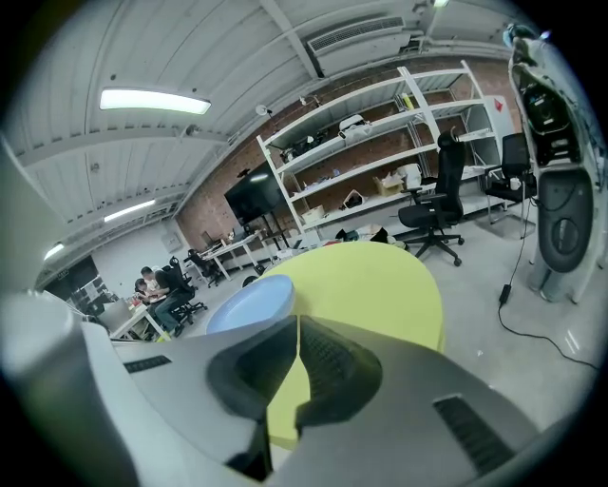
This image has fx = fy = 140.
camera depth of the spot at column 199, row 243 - 4.15m
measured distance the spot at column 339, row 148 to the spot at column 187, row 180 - 3.90m
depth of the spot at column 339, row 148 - 1.80m
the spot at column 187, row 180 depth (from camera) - 3.12m
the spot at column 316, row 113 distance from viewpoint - 1.30m
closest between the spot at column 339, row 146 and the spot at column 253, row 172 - the spot at column 339, row 146
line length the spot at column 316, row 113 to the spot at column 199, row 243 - 4.75m
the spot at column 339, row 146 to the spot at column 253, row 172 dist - 1.35m
